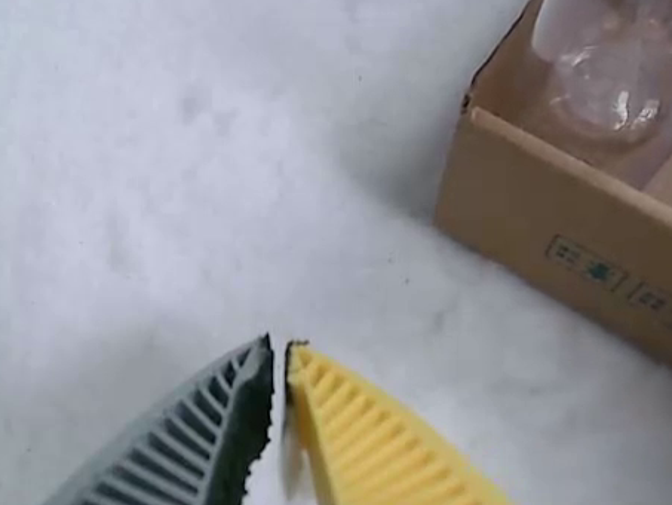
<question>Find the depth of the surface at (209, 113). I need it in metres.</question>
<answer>0.220 metres.</answer>
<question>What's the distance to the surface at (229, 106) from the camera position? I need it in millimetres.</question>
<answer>Roughly 221 millimetres from the viewpoint.</answer>
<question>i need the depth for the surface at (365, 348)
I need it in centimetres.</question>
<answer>Roughly 18.3 centimetres from the viewpoint.</answer>
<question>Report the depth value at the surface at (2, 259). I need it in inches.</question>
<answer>I'd estimate 7.8 inches.</answer>
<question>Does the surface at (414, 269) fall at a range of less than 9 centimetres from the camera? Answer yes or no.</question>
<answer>No</answer>
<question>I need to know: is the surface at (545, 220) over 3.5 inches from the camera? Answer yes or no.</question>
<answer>Yes</answer>
